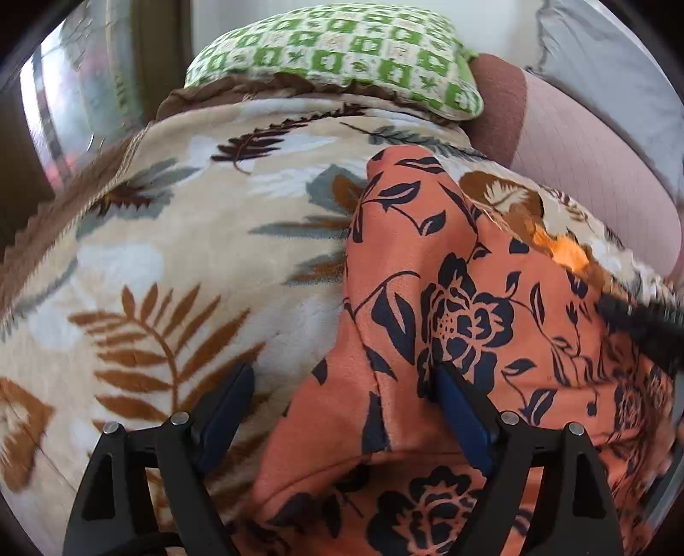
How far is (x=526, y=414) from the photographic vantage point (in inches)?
3.68

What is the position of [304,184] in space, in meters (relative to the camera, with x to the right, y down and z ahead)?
(-0.030, -0.088, 0.198)

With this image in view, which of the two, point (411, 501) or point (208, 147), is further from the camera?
point (208, 147)

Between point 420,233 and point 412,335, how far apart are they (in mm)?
50

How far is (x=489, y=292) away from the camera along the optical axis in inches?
5.18

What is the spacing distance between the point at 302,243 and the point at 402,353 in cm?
9.7

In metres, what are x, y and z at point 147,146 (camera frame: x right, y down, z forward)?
(-0.229, -0.174, 0.209)

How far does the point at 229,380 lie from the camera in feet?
0.299

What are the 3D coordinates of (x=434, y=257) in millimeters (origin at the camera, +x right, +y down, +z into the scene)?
(45, -17, 119)

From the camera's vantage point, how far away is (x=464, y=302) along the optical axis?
0.410ft

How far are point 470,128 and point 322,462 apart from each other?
0.497m

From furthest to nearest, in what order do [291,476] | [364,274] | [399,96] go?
[399,96] > [364,274] > [291,476]

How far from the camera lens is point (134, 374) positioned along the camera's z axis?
3.96 inches

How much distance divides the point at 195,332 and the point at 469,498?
0.500 ft

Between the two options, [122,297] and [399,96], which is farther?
[399,96]

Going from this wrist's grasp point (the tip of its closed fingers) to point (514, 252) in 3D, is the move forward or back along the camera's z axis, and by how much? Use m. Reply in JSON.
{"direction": "forward", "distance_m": 0.027}

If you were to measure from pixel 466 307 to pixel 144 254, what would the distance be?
0.209 meters

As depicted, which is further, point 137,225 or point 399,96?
point 399,96

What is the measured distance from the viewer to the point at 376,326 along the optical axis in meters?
0.099

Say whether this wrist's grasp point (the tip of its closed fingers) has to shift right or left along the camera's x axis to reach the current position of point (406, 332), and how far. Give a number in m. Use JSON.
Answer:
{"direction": "right", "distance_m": 0.026}

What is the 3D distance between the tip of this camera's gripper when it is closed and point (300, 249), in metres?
0.072

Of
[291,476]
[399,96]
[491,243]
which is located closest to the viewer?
[291,476]

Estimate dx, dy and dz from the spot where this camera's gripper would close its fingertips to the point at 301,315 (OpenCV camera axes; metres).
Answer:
(-0.020, -0.024, 0.003)

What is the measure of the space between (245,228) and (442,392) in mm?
152

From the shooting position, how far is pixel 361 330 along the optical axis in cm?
9.9

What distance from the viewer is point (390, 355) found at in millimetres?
95

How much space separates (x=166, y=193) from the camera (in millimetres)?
193
